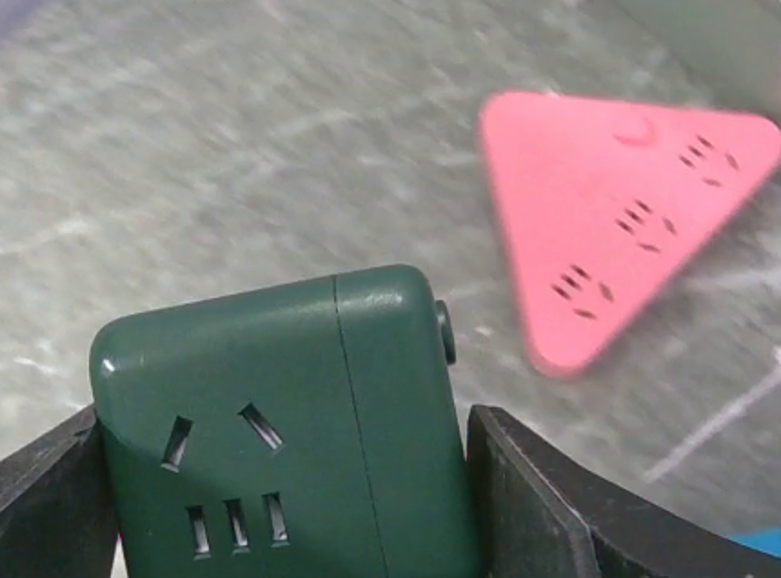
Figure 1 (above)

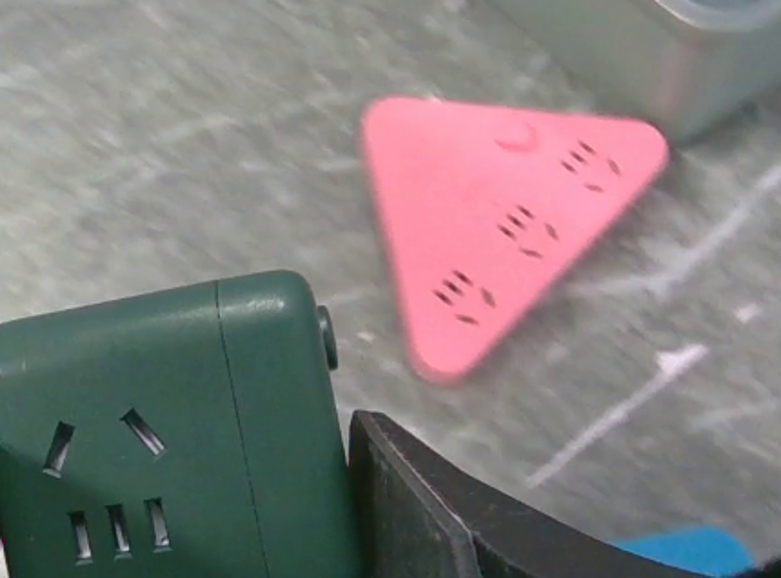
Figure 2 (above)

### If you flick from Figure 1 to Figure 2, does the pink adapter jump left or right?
left

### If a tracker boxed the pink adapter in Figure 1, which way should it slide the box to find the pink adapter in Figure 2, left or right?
left

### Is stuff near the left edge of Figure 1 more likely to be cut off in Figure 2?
yes

